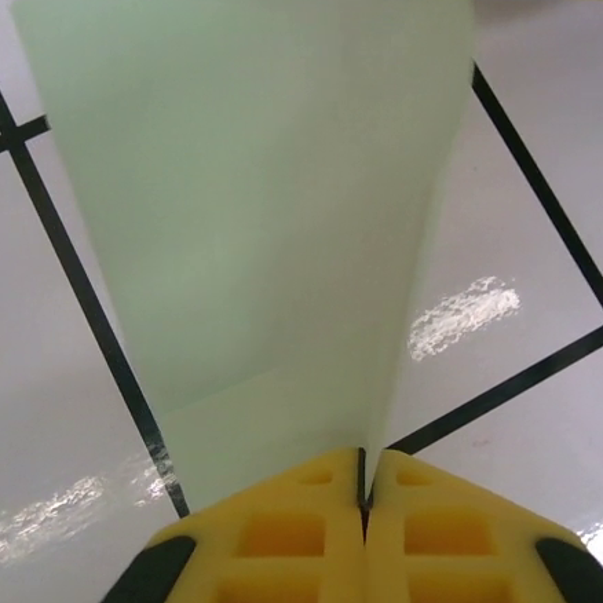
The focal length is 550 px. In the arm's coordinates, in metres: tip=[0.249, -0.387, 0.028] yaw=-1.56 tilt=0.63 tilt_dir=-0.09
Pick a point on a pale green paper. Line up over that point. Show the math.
Pale green paper: pixel (255, 103)
Spot straight below the gripper: (359, 460)
Error right in the image ≈ -0.023 m
Error up in the image ≈ 0.078 m
Image right, in the arm's axes = (cos(yaw), sin(yaw)) = (cos(-1.56), sin(-1.56)) = (0.011, -1.000)
Image up, in the arm's axes = (-sin(yaw), cos(yaw)) = (1.000, 0.011)
Move = error right * image right + error up * image up = -0.023 * (0.011, -1.000) + 0.078 * (1.000, 0.011) = (0.078, 0.024) m
Goal = tip + move = (0.249, -0.387) + (0.078, 0.024) = (0.327, -0.363) m
Length of the move = sqrt(0.078^2 + 0.024^2) = 0.082 m
Already lined up (within 0.02 m)? 0.082 >= 0.02, so no
